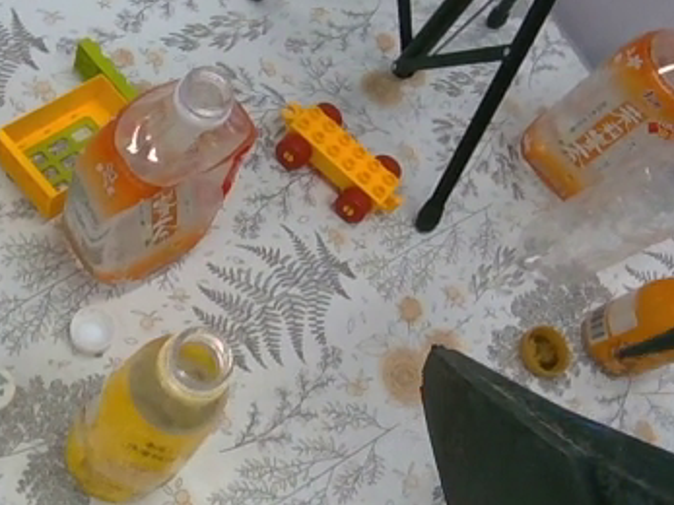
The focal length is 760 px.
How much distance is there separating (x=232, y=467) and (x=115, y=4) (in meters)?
0.387

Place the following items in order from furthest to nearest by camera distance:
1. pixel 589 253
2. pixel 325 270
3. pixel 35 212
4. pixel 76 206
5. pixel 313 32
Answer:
pixel 313 32
pixel 589 253
pixel 325 270
pixel 35 212
pixel 76 206

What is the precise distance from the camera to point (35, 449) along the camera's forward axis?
17.89 inches

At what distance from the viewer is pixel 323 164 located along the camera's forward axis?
0.618 meters

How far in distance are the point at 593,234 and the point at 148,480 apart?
0.402 meters

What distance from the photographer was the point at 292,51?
677 mm

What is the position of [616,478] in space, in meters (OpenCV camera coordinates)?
(0.030, 0.025, 0.089)

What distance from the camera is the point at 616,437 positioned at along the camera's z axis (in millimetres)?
104

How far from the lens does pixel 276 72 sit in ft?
2.164

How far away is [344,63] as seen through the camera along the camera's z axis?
0.696 meters

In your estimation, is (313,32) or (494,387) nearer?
(494,387)

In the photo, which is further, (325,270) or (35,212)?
(325,270)

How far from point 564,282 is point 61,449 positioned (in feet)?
1.461

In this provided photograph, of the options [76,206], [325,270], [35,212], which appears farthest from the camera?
[325,270]

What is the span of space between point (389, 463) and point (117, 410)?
27.0cm

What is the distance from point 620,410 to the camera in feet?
2.169

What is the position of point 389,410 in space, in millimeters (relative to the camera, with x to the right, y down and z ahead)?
(37, 116, 572)

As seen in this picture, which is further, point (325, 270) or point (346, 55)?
point (346, 55)

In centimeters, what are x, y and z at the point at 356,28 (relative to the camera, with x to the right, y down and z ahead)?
(1.6, -20.7, 72.0)

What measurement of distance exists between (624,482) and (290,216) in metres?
0.524

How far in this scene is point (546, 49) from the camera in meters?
0.815

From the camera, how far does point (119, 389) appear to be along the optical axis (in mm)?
331

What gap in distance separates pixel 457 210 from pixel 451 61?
129 mm
